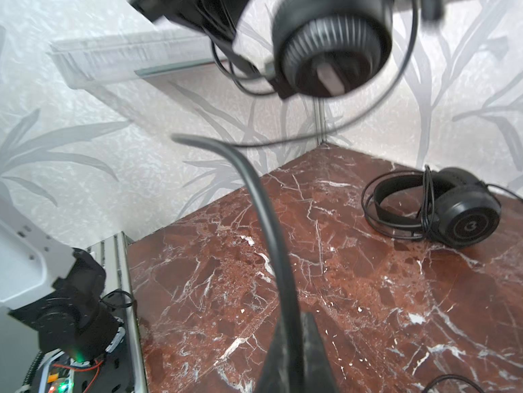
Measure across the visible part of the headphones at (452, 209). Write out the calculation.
Actual size ≈ 13.8 cm
Opposite edges: (446, 245), (459, 168)
Size in the image = √((459 - 446)² + (245 - 168)²) = 78 px
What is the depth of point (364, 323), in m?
0.337
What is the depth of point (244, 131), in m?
0.746
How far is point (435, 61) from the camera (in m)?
0.537
